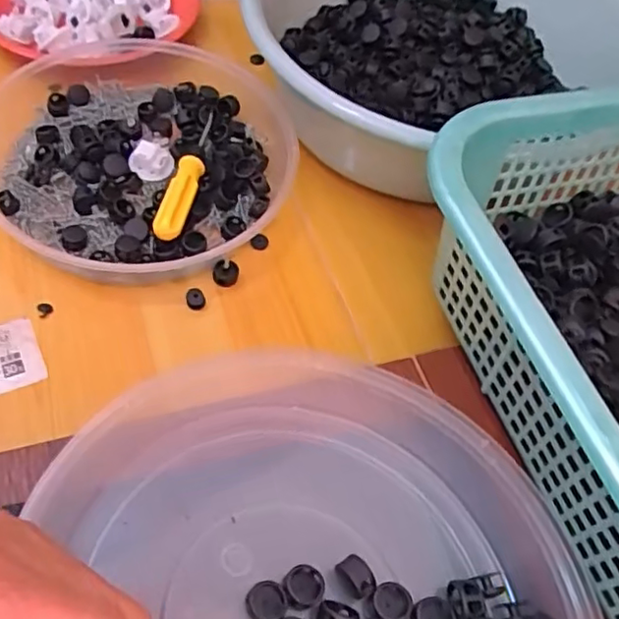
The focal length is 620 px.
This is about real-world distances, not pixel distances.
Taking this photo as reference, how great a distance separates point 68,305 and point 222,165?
15.5 cm

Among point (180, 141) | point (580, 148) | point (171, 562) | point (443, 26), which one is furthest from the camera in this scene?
point (443, 26)

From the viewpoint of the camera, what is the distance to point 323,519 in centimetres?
29.7

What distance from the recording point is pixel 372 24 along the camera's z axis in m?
0.555

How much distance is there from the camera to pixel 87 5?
1.758 ft

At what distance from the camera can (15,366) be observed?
35.9 cm

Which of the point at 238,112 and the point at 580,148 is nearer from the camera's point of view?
the point at 580,148

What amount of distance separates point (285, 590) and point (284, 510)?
3.8 cm

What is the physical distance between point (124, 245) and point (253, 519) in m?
0.206

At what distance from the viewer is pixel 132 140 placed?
46.4 cm

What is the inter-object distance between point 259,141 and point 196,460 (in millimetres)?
278

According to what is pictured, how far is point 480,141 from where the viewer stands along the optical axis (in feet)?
1.166

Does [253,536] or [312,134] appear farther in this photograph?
[312,134]

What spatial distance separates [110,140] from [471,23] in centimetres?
33.7

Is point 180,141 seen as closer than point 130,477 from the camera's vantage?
No

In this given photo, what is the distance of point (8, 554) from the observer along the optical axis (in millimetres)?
140

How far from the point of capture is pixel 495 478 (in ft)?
0.971

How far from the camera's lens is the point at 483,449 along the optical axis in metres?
0.297

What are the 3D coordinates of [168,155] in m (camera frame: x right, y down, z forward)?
(-0.107, -0.114, 0.457)

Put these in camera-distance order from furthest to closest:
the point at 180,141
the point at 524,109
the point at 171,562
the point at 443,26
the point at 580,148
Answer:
the point at 443,26 → the point at 180,141 → the point at 580,148 → the point at 524,109 → the point at 171,562

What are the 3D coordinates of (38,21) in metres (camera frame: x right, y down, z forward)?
(-0.235, -0.249, 0.519)

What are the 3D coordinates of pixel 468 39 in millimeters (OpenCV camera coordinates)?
(128, -227, 565)

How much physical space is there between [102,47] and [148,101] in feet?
0.183
